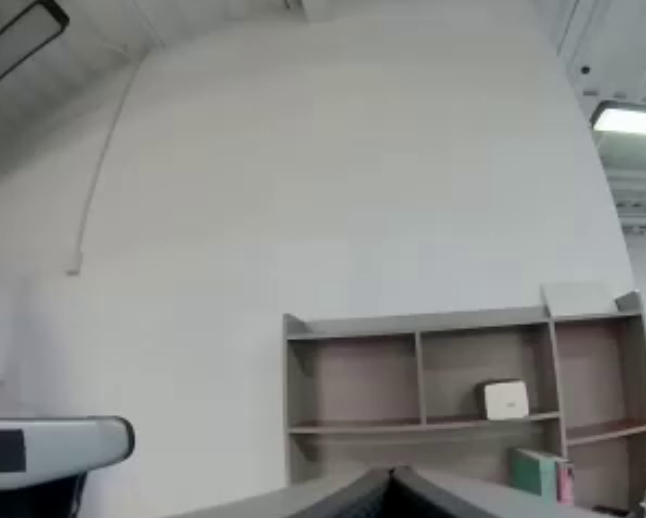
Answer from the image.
Camera distance of the spot at pixel (199, 377)? Tell me briefly.
Looks like 35.9 inches.
Distance from camera to the spot at pixel (201, 220) minus distance to the spot at pixel (386, 273): what is it? Tell me briefly.
The spot at pixel (201, 220) sits 9.3 inches further back.
The spot at pixel (386, 273) to the spot at pixel (201, 220), how far? Tell me briefly.
Just about 25.5 inches.
From where the camera is, is the spot at pixel (203, 146) the more distant one compared to the spot at pixel (238, 384)? (yes/no)
yes
